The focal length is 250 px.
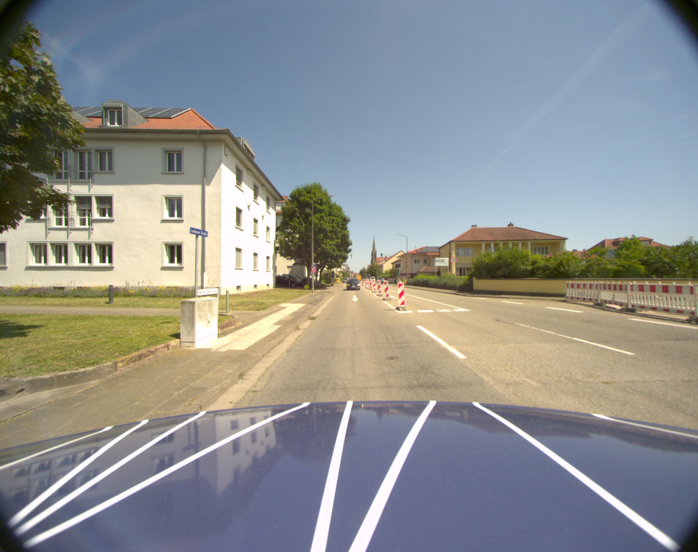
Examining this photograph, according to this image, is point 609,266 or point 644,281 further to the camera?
point 609,266

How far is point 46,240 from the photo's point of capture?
15.6m

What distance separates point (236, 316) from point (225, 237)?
28.1 feet

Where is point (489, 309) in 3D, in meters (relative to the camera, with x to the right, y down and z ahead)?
(6.33, 1.40, 11.18)

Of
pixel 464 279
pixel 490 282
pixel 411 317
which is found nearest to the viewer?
pixel 411 317

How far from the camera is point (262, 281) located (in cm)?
2333

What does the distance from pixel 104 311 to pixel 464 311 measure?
1524cm

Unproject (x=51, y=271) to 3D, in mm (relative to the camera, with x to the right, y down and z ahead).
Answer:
(-19079, -469, 15635)

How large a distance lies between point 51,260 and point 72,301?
5517mm

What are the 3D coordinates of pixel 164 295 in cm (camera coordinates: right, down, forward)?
(-1058, 93, 1397)

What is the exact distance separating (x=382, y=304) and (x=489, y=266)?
434 inches

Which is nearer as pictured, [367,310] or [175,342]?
[175,342]

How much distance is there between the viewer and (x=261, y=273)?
74.7 ft

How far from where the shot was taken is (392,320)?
9041 mm

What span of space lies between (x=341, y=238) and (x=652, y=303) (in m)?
23.5

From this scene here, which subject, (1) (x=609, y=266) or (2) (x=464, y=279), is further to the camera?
(2) (x=464, y=279)

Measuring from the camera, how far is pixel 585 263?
1478cm

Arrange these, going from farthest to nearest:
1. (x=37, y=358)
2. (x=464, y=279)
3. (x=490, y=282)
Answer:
(x=464, y=279) → (x=490, y=282) → (x=37, y=358)

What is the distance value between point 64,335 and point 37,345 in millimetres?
1155

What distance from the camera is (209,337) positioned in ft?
18.2

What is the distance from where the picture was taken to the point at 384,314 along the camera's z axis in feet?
34.8

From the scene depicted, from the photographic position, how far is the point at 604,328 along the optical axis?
278 inches

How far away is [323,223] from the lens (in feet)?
83.6
